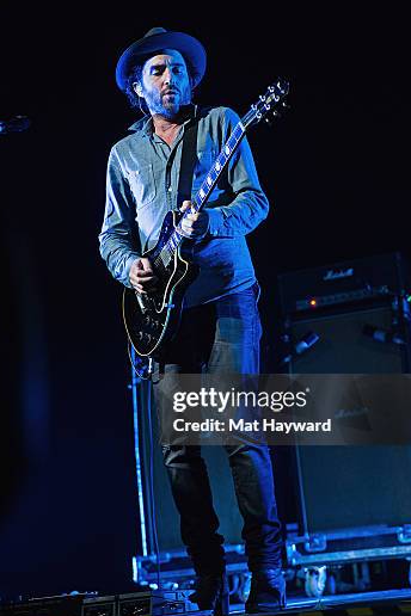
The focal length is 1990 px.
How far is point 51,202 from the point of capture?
40.1 ft

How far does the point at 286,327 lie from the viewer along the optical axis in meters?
10.8

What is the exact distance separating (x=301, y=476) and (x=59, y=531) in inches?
74.5

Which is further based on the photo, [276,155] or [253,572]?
[276,155]

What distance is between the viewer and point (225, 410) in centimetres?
665

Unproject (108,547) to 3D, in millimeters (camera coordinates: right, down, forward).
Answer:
(-572, 1408, 11705)

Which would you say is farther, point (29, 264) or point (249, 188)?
point (29, 264)

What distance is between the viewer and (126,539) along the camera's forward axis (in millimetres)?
11697

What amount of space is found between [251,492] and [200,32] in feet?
18.5

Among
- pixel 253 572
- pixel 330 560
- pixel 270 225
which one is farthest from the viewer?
pixel 270 225

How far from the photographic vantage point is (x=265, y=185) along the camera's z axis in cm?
1181

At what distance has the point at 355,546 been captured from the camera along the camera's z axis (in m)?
10.0

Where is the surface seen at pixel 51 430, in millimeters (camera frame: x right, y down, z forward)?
(-915, 730, 11864)

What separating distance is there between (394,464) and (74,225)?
10.1ft

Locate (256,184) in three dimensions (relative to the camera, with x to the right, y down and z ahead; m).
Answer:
(0.19, -0.46, 7.35)

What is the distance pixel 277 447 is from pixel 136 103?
126 inches

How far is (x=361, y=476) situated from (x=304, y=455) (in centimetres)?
40

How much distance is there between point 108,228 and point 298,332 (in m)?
3.03

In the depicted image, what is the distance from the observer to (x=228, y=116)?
299 inches

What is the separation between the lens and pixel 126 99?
12162 millimetres

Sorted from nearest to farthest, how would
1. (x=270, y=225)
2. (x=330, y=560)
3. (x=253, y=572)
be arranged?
(x=253, y=572) → (x=330, y=560) → (x=270, y=225)

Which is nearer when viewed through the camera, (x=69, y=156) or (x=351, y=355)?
(x=351, y=355)

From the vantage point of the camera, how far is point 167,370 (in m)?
7.09
